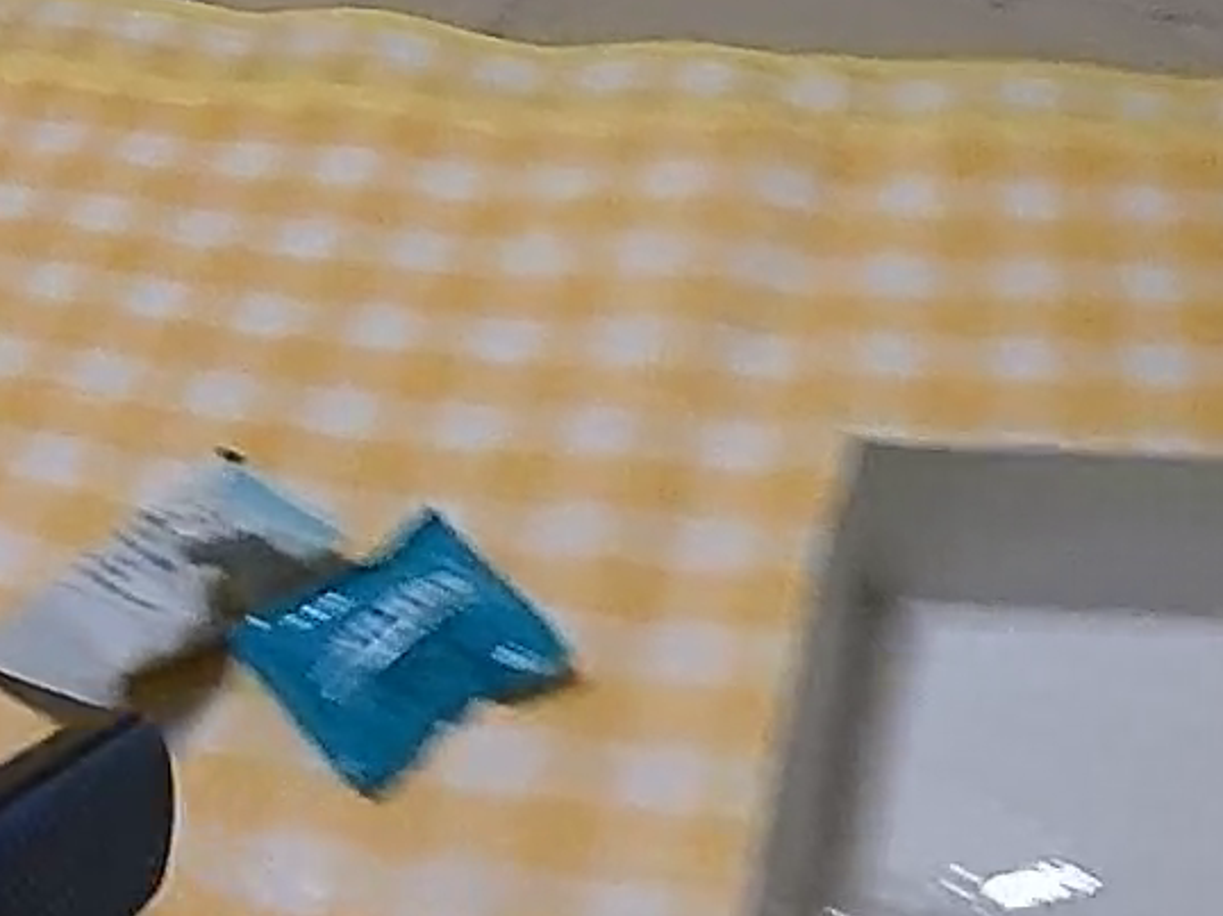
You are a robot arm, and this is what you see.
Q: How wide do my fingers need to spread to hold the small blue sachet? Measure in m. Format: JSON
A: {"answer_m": 0.064}
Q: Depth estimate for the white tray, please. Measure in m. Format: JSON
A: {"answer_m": 0.399}
